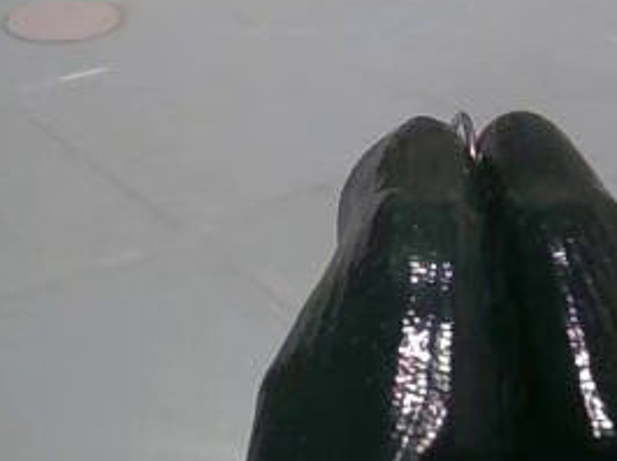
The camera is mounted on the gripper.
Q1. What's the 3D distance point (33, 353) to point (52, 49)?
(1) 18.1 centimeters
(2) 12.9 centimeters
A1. (1) 18.1 centimeters

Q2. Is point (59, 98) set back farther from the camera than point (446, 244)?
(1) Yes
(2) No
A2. (1) Yes

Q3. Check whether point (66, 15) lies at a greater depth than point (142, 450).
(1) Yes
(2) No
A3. (1) Yes

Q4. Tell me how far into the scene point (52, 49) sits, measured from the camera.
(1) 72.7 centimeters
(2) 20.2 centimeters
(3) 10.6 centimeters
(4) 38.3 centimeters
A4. (4) 38.3 centimeters

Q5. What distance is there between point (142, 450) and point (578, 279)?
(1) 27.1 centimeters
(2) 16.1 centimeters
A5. (2) 16.1 centimeters

